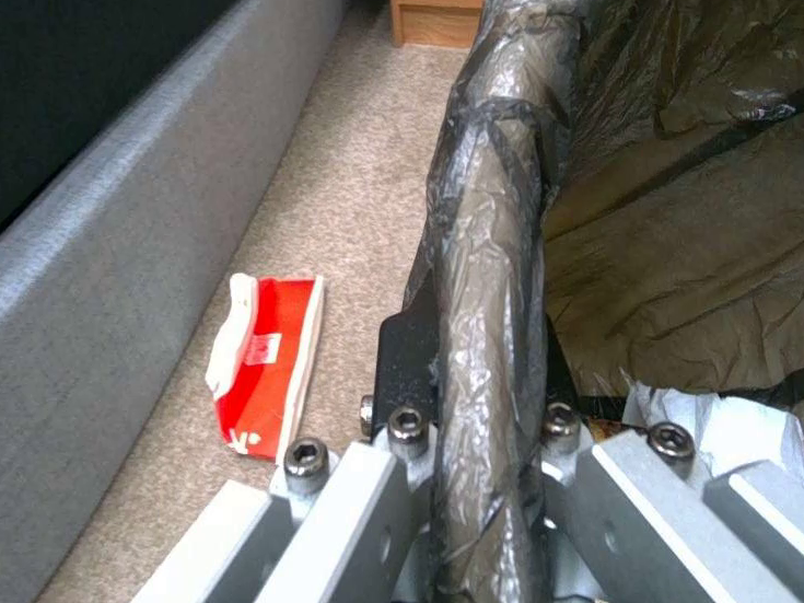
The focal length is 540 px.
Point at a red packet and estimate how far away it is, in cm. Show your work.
Position in the image: (264, 347)
Edge pixels: (212, 350), (311, 372)
Size in pixels = sqrt((311 - 212)**2 + (372 - 350)**2) = 101 px
Actual size ~ 10.2 cm
Distance from the camera = focal length * actual size / size in pixels = 540 * 10.2 / 101 = 54.5 cm
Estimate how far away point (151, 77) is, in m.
0.515
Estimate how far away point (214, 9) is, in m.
0.571
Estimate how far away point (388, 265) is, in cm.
61.3
